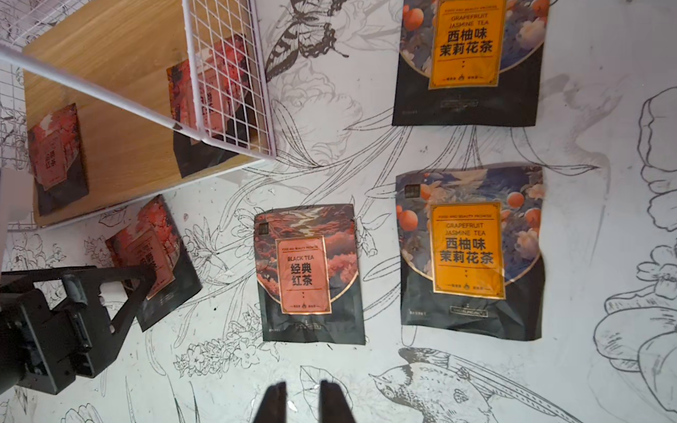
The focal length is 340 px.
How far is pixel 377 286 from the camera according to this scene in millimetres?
232

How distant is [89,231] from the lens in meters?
0.321

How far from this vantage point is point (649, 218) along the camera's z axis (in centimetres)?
18.9

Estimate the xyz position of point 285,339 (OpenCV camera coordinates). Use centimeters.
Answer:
(-4.0, 8.7, 24.9)

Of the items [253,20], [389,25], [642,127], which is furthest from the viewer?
[253,20]

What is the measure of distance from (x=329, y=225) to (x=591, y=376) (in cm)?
16.1

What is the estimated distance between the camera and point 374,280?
23.2 centimetres

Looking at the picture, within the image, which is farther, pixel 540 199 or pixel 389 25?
pixel 389 25

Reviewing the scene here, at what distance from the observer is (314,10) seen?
0.247 metres

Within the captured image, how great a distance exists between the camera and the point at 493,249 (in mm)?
204

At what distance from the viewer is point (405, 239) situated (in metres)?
0.222

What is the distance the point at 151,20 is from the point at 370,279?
10.73 inches

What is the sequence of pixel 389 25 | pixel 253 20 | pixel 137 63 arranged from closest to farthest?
1. pixel 389 25
2. pixel 253 20
3. pixel 137 63

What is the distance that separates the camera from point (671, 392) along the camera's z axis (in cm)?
18.5

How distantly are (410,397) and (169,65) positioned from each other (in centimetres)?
29.4

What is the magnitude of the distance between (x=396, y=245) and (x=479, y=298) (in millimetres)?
54

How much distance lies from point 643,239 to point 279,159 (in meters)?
0.212

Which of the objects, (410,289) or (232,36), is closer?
(410,289)

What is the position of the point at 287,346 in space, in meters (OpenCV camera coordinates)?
(-0.039, 0.093, 0.251)

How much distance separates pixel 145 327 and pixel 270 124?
0.206 meters

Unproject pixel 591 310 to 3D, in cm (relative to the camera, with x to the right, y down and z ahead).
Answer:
(13.0, 4.8, 19.5)

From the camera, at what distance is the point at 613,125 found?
19.3 cm

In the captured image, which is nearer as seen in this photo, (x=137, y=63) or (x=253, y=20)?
(x=253, y=20)
